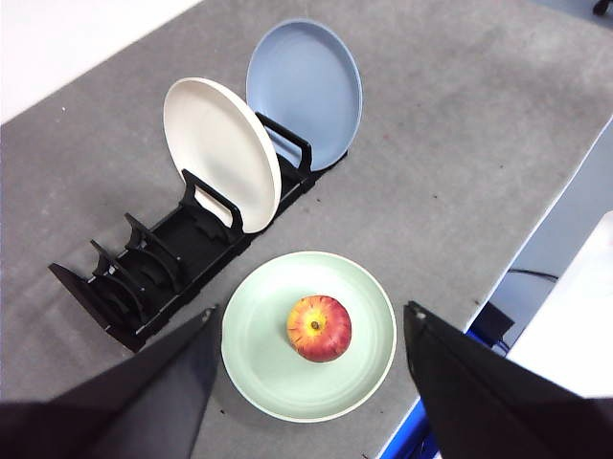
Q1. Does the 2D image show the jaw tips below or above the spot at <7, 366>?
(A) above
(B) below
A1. A

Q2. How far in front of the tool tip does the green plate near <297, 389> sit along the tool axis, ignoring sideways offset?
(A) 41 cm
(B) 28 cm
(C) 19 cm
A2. B

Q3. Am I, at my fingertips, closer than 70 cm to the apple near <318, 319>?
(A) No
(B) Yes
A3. B

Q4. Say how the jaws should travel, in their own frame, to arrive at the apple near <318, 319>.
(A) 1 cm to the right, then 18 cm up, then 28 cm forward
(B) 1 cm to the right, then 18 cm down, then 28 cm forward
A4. B

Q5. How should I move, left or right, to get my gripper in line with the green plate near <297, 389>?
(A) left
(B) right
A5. A

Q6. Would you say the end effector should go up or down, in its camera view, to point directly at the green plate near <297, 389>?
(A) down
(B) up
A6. A

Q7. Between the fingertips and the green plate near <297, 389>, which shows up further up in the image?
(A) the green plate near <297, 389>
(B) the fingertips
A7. B

